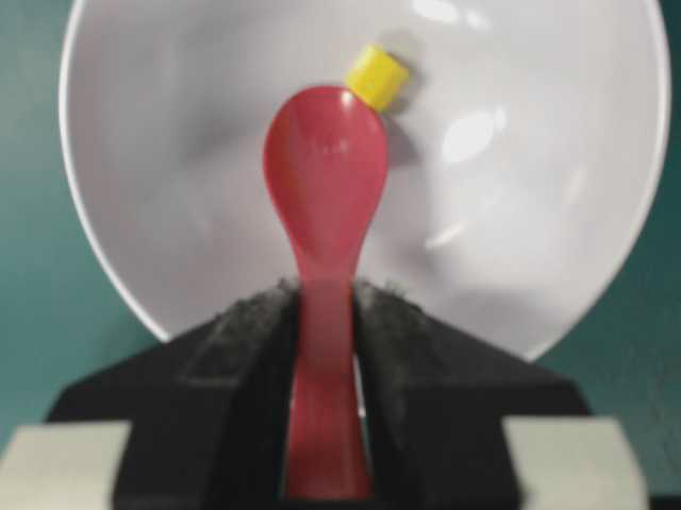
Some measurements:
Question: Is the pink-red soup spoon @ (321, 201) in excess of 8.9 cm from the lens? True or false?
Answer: true

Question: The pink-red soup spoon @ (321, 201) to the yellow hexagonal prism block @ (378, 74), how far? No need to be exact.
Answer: approximately 5 cm

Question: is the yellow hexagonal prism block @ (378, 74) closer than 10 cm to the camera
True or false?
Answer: false

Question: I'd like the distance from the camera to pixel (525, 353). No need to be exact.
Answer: approximately 18 cm

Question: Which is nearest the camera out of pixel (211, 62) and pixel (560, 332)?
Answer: pixel (560, 332)

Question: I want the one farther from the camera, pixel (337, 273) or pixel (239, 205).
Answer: pixel (239, 205)

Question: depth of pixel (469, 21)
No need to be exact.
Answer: approximately 20 cm

